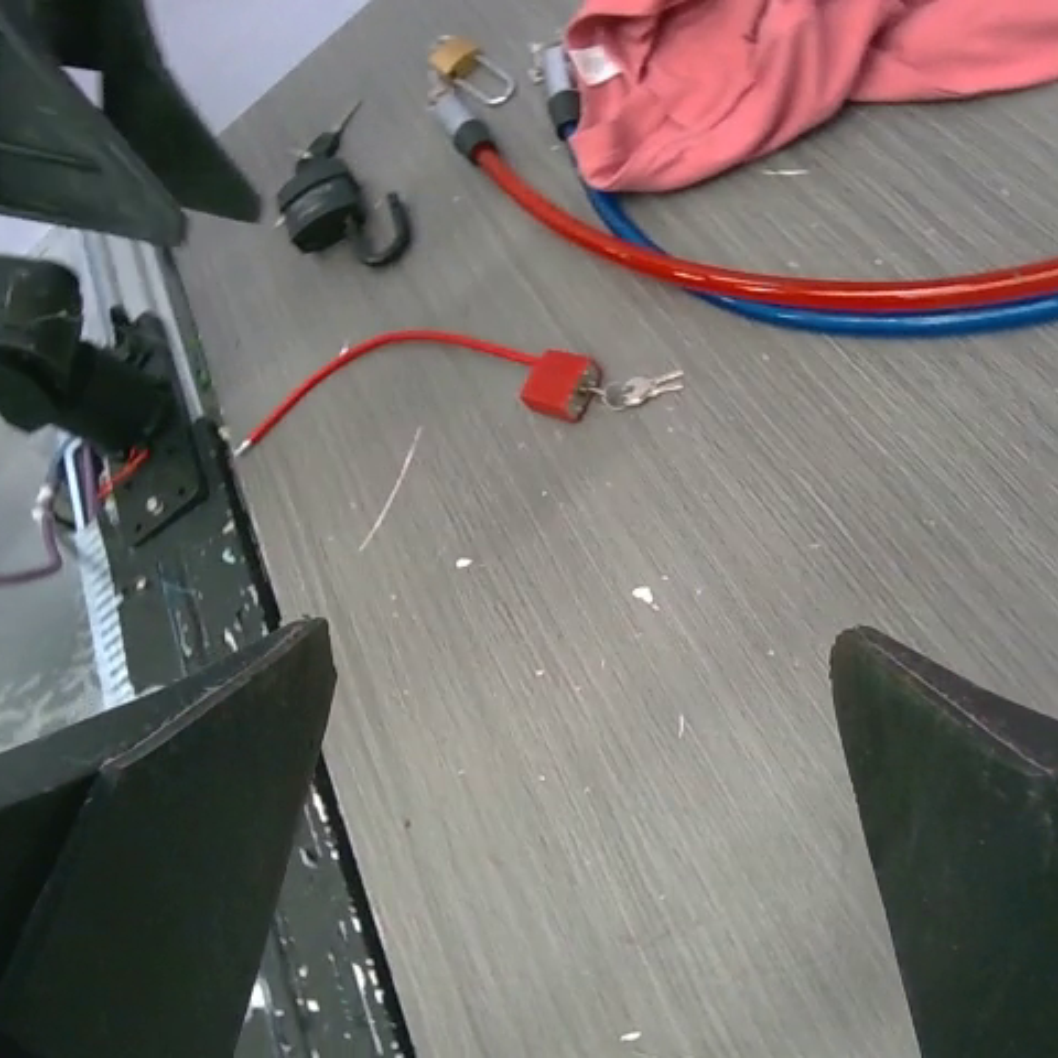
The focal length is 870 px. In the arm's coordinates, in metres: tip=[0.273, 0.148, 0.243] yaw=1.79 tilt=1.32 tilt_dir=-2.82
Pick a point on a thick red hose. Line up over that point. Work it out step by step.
Thick red hose: at (1048, 276)
Going straight down, the gripper lands at: (803, 809)
Gap right in the picture ~ 0.128 m
Gap up in the picture ~ 0.203 m
Picture right, in the arm's axes = (cos(yaw), sin(yaw)) = (cos(1.79), sin(1.79)) = (-0.217, 0.976)
Picture up, in the arm's axes = (-sin(yaw), cos(yaw)) = (-0.976, -0.217)
Move = gap right * picture right + gap up * picture up = 0.128 * (-0.217, 0.976) + 0.203 * (-0.976, -0.217) = (-0.226, 0.081) m
New position = tip + move = (0.273, 0.148) + (-0.226, 0.081) = (0.047, 0.229) m
Length of the move = sqrt((-0.226)**2 + 0.081**2) = 0.240 m
Lined up to begin with (within 0.02 m)? 0.240 >= 0.02, so no
